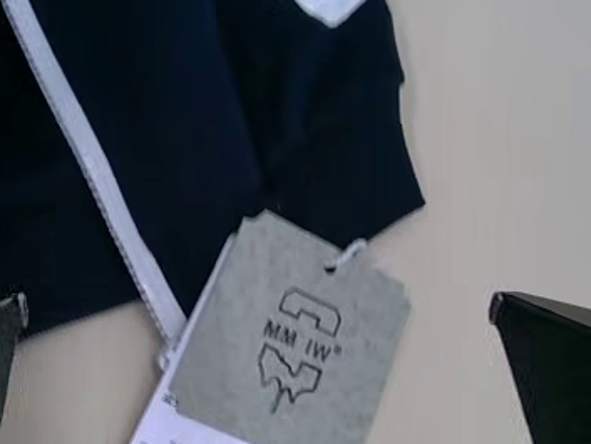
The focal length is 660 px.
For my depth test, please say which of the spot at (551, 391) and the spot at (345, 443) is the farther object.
The spot at (345, 443).
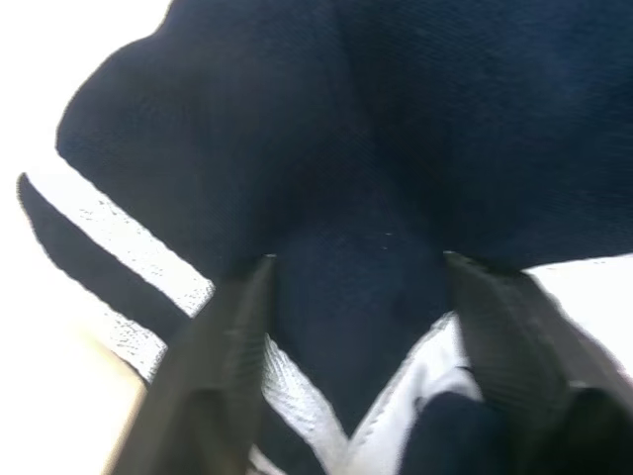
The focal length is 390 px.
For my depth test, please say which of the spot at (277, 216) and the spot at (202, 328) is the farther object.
The spot at (277, 216).
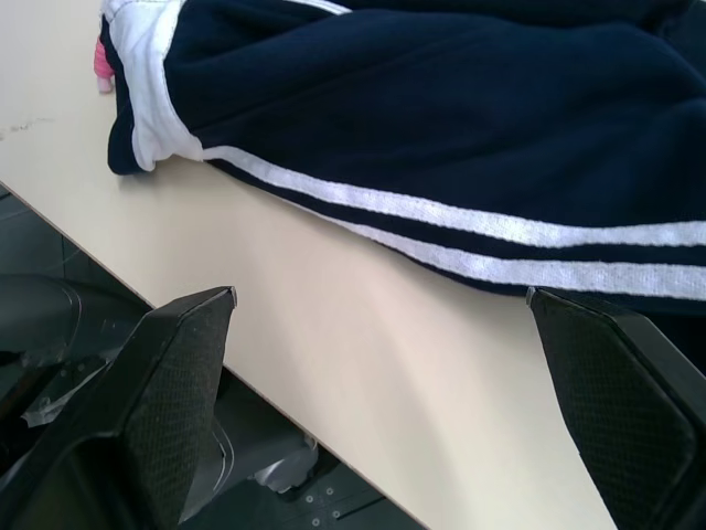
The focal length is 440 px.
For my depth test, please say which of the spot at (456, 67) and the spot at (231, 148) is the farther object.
The spot at (231, 148).
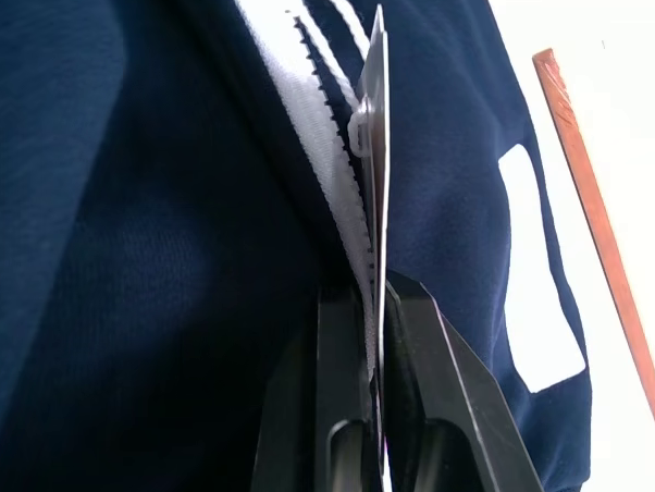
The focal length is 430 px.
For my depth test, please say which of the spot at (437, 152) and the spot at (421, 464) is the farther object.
The spot at (437, 152).
